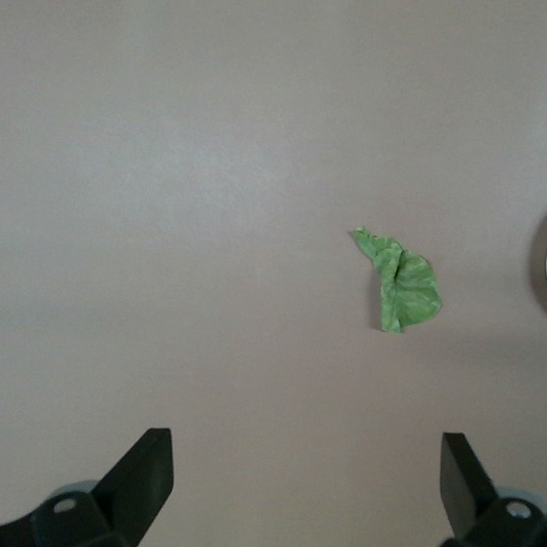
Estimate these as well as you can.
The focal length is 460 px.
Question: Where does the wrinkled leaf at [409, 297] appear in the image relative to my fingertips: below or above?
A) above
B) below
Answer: A)

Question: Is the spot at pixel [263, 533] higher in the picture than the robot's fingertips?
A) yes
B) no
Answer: B)

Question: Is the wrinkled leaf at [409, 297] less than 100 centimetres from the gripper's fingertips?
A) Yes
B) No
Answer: A)

